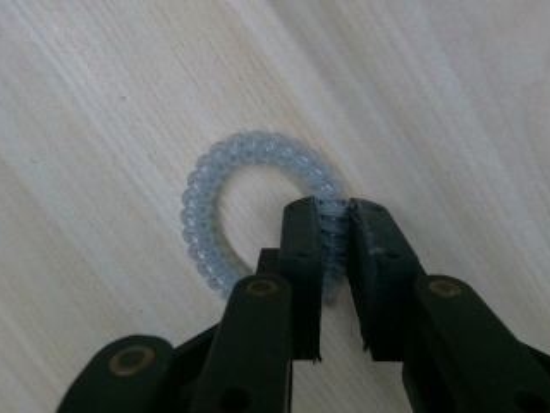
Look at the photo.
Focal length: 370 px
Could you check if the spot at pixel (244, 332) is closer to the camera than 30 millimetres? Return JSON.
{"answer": false}

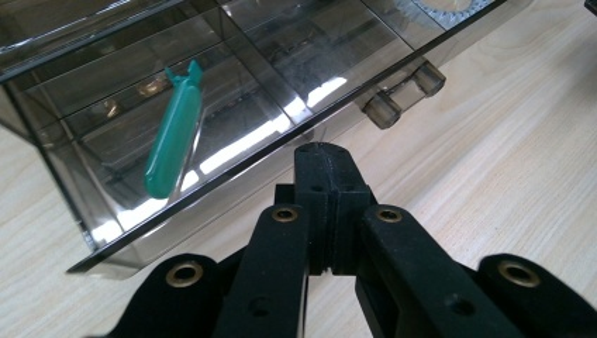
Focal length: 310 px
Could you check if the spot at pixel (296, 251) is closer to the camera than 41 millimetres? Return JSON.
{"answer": false}

